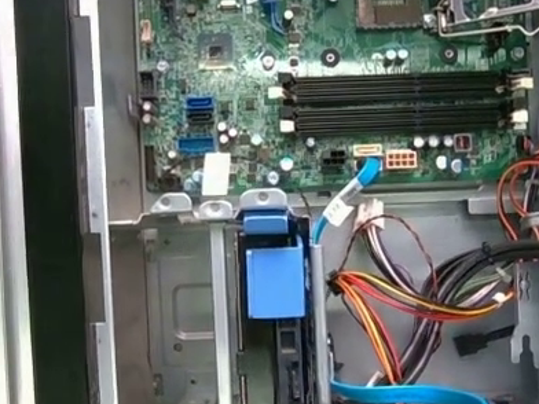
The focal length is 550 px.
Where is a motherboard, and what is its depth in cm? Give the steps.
Pixel: (296, 57)
Opposite edges: (138, 48), (525, 48)
Size in the image = 525 - 138 = 387 px
Real size: about 24.5 cm
Depth = focal length * real size / size in the image = 550 * 24.5 / 387 = 34.8 cm
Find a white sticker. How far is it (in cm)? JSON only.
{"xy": [216, 164], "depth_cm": 28.7}
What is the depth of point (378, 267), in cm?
33.3
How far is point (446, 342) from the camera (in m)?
0.36
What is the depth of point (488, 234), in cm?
35.7
